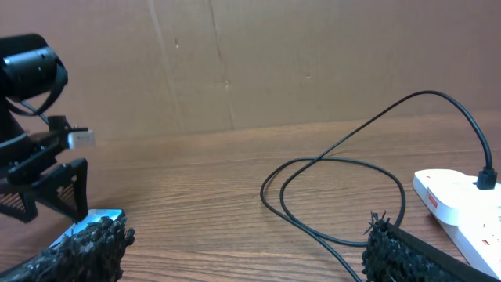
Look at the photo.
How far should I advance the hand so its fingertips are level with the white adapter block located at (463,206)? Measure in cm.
About 13.5cm along the axis.
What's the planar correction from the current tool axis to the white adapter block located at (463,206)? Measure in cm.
The gripper should go 21.9cm right and 9.7cm down.
